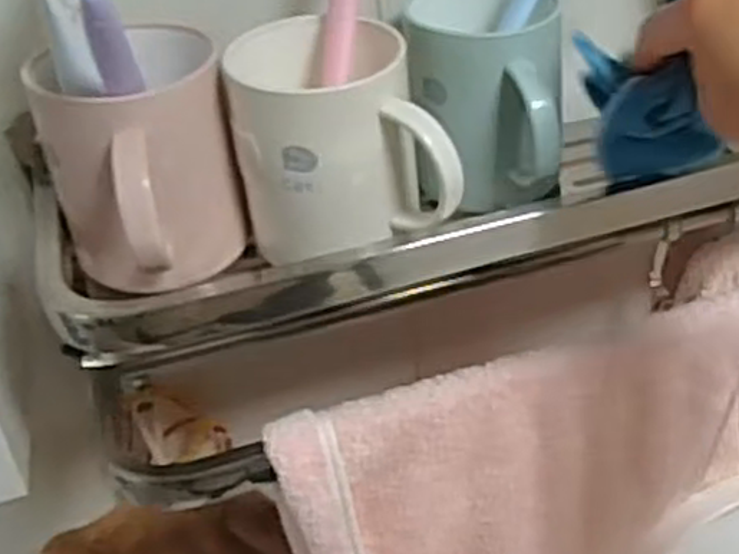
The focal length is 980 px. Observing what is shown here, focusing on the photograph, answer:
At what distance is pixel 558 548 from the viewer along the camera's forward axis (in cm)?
58.8

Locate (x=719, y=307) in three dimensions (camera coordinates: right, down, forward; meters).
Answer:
(0.188, 0.017, 0.504)

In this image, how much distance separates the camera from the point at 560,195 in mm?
527

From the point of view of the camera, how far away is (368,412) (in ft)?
1.565

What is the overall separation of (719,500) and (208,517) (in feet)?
1.169

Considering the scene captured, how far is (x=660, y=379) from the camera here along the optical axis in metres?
0.521

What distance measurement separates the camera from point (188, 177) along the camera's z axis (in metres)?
0.463

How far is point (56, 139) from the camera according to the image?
0.447m

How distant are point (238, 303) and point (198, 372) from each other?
148 millimetres

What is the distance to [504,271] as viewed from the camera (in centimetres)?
57.1

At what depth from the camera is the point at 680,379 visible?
20.77 inches

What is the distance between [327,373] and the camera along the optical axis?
64.7 centimetres

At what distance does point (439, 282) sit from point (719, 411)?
19.1 cm

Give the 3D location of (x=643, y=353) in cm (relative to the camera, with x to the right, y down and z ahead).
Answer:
(14.5, 4.0, 50.2)

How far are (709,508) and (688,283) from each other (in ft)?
0.601

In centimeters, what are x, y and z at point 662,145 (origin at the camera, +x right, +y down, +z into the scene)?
(13.5, -6.0, 43.2)
